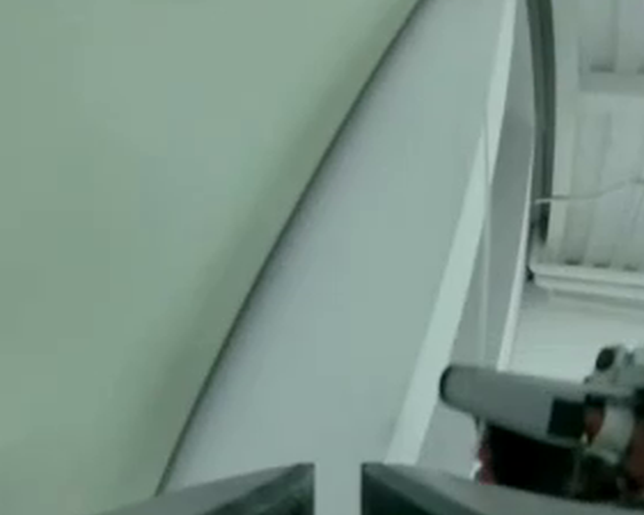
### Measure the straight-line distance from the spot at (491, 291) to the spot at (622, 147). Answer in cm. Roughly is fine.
131 cm

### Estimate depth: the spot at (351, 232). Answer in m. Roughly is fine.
0.33 m

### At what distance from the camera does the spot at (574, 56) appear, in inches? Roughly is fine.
44 in

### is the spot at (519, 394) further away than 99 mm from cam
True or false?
true

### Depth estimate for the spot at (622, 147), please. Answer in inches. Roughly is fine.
57 in

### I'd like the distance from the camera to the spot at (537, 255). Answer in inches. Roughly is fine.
82 in

